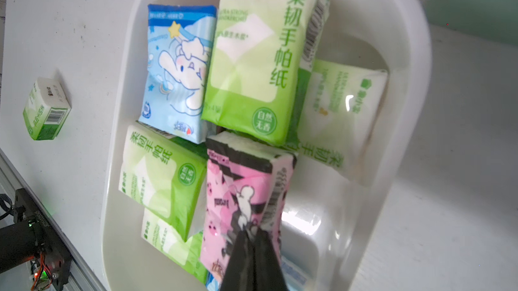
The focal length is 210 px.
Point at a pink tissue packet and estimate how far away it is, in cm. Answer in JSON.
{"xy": [249, 168], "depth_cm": 8.5}
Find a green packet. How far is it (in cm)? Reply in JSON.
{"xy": [272, 4], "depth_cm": 9.7}
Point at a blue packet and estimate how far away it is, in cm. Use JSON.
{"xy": [181, 27], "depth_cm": 12.3}
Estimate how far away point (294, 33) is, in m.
0.10
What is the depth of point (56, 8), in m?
0.31
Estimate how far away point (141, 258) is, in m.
0.18
